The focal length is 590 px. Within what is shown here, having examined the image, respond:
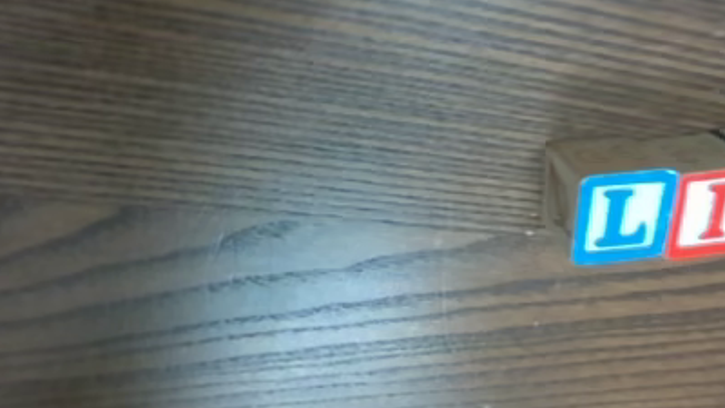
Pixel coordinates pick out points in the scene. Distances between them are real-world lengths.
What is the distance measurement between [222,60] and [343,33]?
34 mm

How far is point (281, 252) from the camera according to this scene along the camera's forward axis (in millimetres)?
200

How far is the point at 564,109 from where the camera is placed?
0.606 feet

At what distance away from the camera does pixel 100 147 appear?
181 millimetres

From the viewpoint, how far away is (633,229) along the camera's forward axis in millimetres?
170

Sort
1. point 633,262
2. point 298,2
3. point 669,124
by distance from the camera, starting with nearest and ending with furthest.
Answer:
point 298,2 < point 669,124 < point 633,262

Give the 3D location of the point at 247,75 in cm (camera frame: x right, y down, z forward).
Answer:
(-3.2, -3.6, 17.4)

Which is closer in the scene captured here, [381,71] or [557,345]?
[381,71]

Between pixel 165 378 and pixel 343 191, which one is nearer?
pixel 343 191

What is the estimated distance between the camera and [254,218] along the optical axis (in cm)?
19.4

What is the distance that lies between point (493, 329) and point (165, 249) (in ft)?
0.394

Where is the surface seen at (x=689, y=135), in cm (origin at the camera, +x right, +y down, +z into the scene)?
(11.1, -2.4, 19.0)

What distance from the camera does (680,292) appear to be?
0.721 ft

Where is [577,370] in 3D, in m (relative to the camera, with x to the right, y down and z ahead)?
(0.090, 0.070, 0.233)

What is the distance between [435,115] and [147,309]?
11.6 cm

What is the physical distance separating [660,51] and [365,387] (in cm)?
15.9

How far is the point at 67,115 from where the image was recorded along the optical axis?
6.93 inches

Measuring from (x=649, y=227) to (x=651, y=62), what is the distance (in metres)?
0.053

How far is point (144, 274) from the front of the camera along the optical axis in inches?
7.86

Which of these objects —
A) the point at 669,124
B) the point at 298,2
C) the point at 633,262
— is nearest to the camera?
the point at 298,2

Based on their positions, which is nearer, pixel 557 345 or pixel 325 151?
pixel 325 151

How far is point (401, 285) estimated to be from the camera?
209 mm

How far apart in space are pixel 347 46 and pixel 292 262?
73 mm
